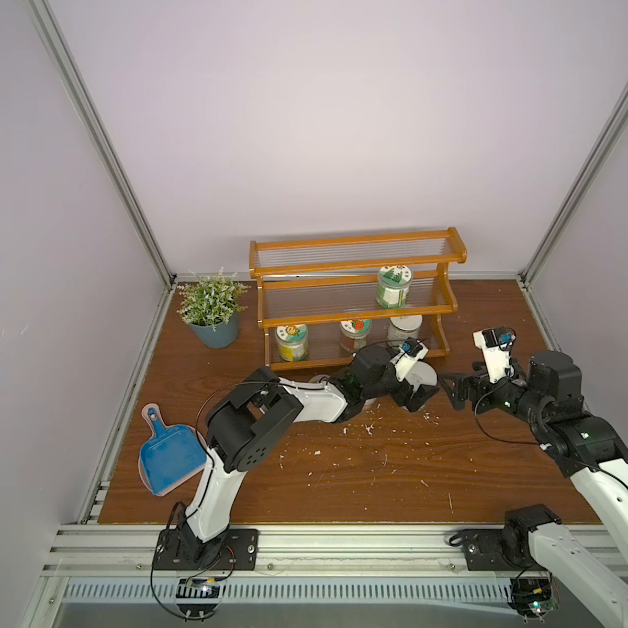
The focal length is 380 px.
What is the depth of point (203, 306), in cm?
94.0
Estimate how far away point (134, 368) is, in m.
1.091
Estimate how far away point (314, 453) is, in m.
0.876
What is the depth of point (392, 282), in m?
0.897
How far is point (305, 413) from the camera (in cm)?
60.4
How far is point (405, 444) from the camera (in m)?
0.889
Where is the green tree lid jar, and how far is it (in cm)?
(392, 288), 90.4 cm
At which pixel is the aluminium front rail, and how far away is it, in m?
(368, 550), 0.766 m
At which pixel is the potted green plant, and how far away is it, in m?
(211, 306), 0.965 m
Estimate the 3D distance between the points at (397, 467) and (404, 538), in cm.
13.8
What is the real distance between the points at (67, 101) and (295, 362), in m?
0.786
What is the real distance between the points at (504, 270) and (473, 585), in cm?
93.1
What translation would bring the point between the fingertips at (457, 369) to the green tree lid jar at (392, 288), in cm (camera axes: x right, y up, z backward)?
-9.9, 16.9, -15.8
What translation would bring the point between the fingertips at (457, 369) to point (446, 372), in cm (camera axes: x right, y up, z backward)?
-3.7, 0.1, 5.2
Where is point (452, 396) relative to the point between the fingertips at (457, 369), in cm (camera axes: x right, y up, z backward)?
-3.2, -3.9, 6.7
